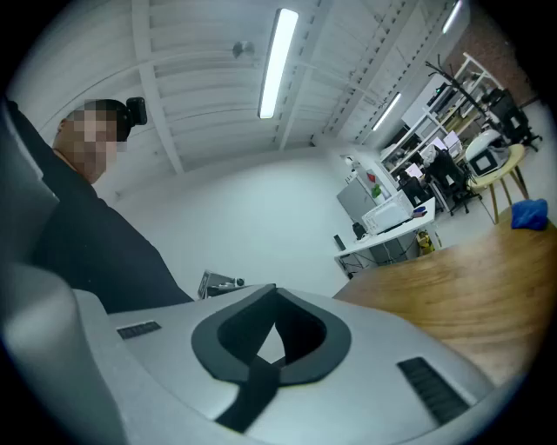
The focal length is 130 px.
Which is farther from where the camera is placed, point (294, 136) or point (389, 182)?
point (389, 182)

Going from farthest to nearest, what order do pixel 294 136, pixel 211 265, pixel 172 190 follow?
pixel 294 136 → pixel 172 190 → pixel 211 265

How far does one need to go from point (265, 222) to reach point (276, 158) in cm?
125.2

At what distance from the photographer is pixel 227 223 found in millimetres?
1548

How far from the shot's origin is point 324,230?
1788 mm

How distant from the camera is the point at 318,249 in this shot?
65.10 inches

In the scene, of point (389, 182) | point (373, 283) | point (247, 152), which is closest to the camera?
point (373, 283)

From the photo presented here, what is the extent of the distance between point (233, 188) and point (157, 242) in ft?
4.01

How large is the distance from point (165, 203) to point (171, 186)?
0.29 metres

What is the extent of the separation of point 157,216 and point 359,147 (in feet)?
16.58

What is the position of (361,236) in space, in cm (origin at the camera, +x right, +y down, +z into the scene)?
(110.6, 19.6, 152.0)

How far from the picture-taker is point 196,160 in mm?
1791

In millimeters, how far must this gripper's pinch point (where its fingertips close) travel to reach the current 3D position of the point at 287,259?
1478

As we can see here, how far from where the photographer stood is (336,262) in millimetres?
1632

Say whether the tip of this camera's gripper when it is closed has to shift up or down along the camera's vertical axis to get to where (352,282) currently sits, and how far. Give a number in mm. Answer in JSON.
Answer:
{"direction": "down", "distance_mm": 347}

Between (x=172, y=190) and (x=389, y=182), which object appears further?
(x=389, y=182)

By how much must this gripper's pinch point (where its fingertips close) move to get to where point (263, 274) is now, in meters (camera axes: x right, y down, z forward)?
(-0.135, 0.532, 1.294)

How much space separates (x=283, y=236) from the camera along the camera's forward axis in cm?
162.6

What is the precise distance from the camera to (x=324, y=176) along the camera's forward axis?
2244 millimetres

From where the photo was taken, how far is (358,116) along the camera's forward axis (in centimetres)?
250.7

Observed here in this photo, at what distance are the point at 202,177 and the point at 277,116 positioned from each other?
5.047 feet

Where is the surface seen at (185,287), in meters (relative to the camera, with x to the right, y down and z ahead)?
(-0.963, 0.701, 1.157)

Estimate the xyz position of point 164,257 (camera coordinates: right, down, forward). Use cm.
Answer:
(-128.5, 41.4, 121.3)

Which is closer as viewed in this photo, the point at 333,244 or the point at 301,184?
the point at 333,244

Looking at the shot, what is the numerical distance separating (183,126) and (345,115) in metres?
3.08

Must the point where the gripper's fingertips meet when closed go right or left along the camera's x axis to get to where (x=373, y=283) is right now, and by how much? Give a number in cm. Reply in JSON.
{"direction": "right", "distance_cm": 53.0}

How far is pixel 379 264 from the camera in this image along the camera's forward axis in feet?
5.59
